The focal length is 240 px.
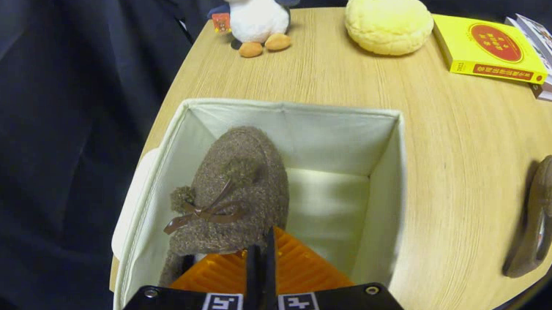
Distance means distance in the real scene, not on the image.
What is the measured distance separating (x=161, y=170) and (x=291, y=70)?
0.340 metres

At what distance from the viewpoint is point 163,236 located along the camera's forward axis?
0.188 meters

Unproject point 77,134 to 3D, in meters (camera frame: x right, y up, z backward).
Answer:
(-0.605, 0.053, -0.549)

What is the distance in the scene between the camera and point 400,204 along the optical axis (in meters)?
0.142

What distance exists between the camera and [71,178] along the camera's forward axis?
518 mm

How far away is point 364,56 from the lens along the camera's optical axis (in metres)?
0.405

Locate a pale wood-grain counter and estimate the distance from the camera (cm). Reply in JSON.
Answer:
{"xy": [468, 153], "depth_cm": 28.8}

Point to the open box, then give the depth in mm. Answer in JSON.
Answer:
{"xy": [292, 110], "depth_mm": 187}

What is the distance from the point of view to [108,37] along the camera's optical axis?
595mm

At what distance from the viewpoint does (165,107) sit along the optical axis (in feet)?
1.523

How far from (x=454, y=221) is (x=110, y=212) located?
89.8cm

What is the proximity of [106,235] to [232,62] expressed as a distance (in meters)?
0.722

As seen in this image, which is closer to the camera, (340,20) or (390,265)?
(390,265)

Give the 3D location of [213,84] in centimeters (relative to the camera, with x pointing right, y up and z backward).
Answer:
(-12.7, 16.3, -45.7)

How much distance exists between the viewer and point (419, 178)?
0.299 m

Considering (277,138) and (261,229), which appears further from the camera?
(277,138)

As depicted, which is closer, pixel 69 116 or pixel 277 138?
pixel 277 138

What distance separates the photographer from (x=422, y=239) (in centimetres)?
26.1

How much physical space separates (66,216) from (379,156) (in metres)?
0.773
